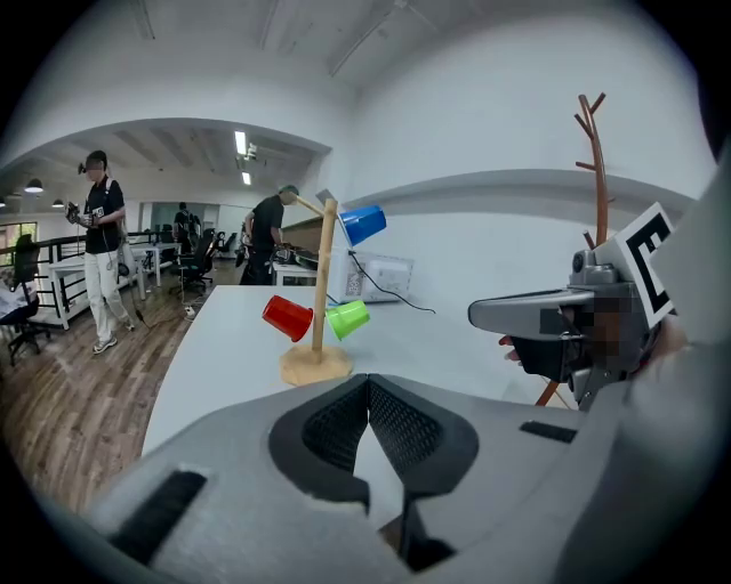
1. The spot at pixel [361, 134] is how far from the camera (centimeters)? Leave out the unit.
147.8
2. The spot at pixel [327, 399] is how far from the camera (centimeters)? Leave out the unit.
7.5
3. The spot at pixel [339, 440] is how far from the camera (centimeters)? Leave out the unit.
7.3
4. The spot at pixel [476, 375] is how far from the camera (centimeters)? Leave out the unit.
37.8
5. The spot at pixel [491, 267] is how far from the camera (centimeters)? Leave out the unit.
73.7
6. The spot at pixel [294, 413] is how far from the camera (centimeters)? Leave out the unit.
6.2
